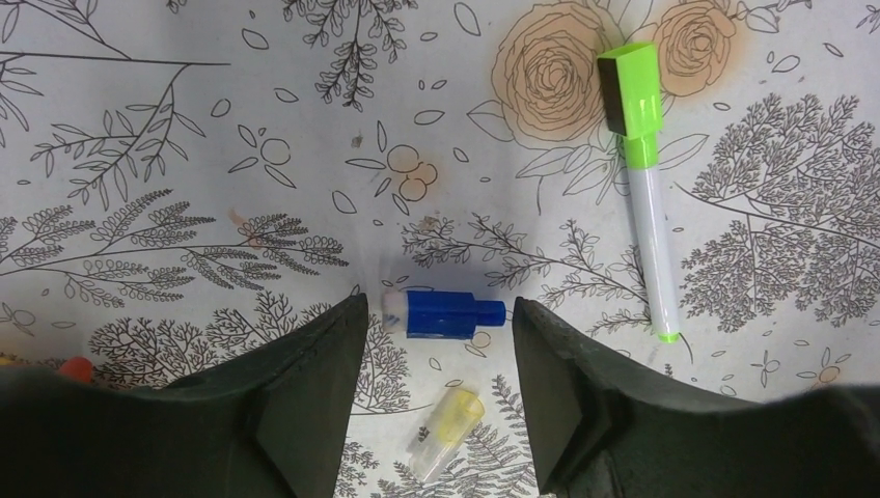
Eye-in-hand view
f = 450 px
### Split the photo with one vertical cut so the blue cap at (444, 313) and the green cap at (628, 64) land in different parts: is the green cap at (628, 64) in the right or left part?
right

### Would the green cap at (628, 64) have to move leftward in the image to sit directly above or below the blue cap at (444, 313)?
yes

